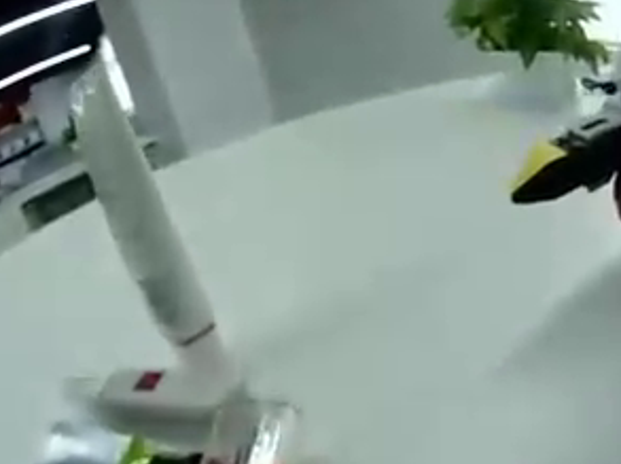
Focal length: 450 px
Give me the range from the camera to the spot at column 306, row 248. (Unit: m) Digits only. 0.403
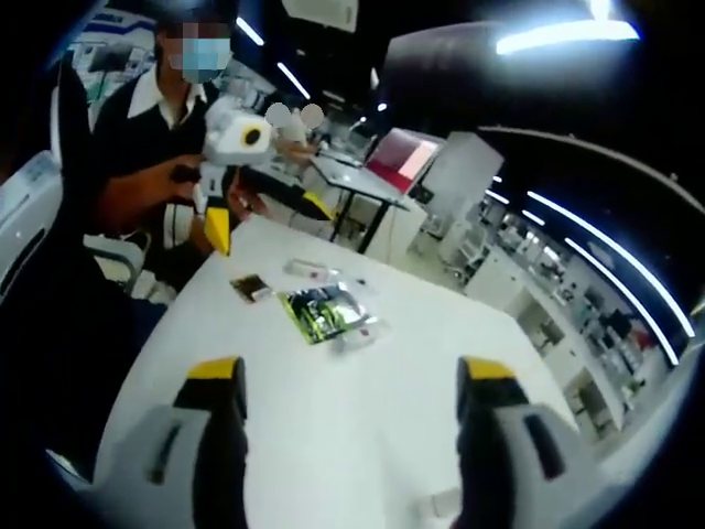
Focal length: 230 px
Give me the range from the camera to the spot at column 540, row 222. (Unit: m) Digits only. 4.070
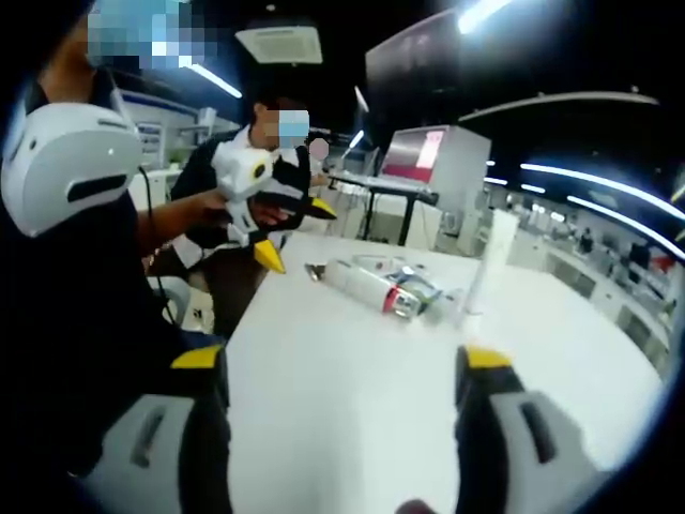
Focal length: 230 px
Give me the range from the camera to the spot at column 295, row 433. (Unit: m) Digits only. 0.136
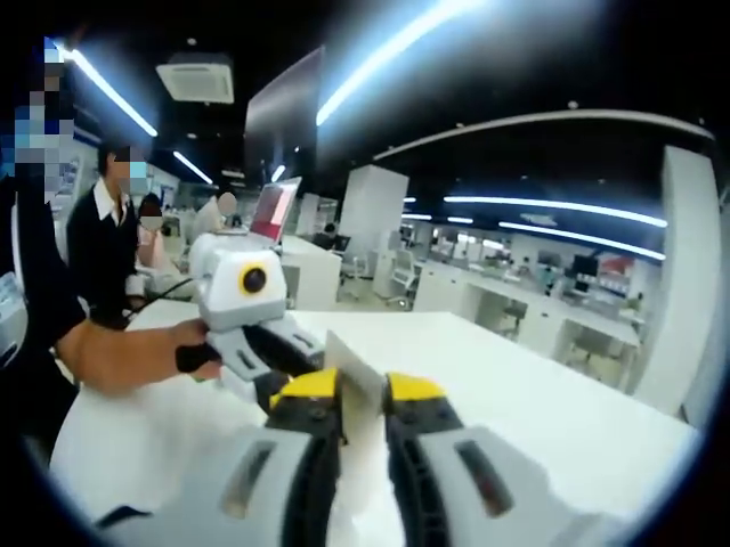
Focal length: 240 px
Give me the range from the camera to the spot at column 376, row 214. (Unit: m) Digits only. 5.124
